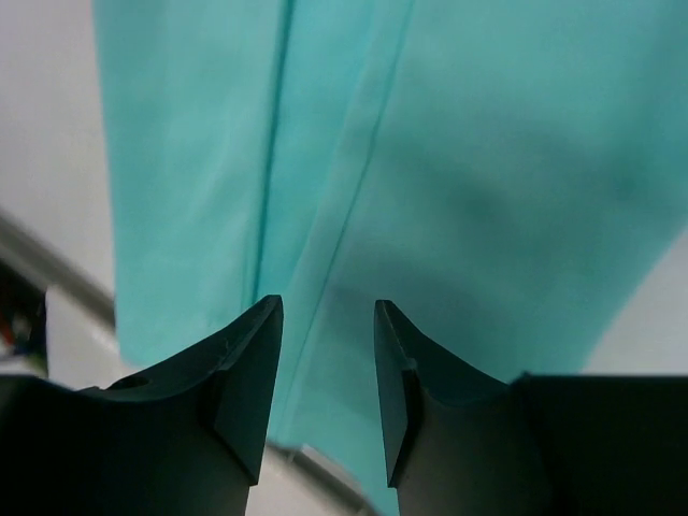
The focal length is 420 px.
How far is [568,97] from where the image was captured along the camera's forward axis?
129 millimetres

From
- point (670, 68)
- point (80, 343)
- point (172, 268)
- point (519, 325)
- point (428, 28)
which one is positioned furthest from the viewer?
point (80, 343)

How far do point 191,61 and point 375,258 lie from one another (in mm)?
117

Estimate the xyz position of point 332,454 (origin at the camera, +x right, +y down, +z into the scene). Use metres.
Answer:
(-0.007, 0.112, 0.247)

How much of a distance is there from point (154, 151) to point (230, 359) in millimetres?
160

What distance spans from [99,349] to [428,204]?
276 millimetres

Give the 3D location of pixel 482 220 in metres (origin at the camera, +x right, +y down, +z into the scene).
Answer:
(0.051, -0.016, 0.155)

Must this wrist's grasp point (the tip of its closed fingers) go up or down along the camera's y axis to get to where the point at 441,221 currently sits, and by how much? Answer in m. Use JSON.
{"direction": "up", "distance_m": 0.033}

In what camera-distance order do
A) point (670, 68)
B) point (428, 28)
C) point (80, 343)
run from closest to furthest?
1. point (670, 68)
2. point (428, 28)
3. point (80, 343)

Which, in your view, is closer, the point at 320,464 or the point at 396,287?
the point at 396,287

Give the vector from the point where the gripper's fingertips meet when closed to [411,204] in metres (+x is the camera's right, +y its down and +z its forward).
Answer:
(0.032, -0.040, 0.015)

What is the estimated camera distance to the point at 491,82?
0.447 ft

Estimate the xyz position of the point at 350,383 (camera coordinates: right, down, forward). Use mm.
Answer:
(3, 61, 217)

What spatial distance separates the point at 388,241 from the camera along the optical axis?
175 millimetres

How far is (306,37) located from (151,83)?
0.283 ft

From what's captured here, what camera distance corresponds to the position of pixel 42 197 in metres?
0.275

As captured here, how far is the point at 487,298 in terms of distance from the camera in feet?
0.544

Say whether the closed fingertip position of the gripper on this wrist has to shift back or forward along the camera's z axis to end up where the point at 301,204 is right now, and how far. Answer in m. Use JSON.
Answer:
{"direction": "forward", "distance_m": 0.037}

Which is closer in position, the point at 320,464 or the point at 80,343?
the point at 320,464

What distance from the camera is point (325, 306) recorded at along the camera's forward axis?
20.4 cm

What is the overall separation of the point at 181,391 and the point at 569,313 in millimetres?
140

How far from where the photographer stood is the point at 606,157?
130mm

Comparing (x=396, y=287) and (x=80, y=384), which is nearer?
(x=396, y=287)

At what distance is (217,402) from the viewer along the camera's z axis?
74mm

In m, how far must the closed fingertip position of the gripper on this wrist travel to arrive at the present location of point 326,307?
0.055

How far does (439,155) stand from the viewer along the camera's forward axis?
6.00 inches

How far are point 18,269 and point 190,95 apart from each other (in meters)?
0.247
